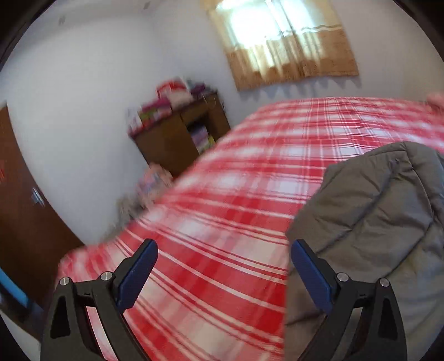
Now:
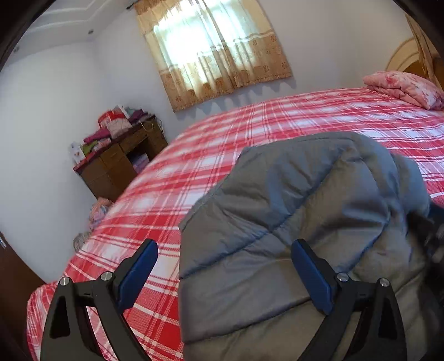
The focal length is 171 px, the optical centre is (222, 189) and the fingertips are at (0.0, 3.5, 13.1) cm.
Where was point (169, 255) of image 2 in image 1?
[266, 240]
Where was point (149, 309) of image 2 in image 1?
[245, 294]
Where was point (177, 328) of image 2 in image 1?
[279, 314]
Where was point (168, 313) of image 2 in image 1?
[269, 299]
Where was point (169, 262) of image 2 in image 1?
[265, 247]
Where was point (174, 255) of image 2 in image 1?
[273, 241]
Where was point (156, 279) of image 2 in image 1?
[253, 263]
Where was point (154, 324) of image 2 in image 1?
[252, 309]
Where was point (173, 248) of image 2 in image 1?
[271, 234]
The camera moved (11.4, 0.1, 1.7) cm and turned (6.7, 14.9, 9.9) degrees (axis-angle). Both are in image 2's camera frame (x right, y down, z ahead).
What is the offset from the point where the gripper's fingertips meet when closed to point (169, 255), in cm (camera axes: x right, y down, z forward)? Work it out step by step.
Same point in image 1: (266, 240)
Lens distortion: too large to triangulate
Depth ~ 26.2 cm
Right of the camera ~ -9.0 cm
Down from the camera ~ 11.2 cm
From the fingertips = (right, down, depth) - fingertips = (-9.0, 11.2, 26.2) - (0.0, 3.5, 13.1) = (-9.0, 7.7, 13.1) cm
Between the fingers? no
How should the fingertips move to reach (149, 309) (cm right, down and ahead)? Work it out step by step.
Same point in image 1: (245, 294)
Lens distortion: too large to triangulate
Depth ~ 18.2 cm
Right of the camera ~ -10.4 cm
Down from the camera ~ 17.3 cm
From the fingertips = (right, down, depth) - fingertips = (-10.4, 17.3, 18.2) - (0.0, 3.5, 13.1) = (-10.4, 13.8, 5.1) cm
Between the fingers? no
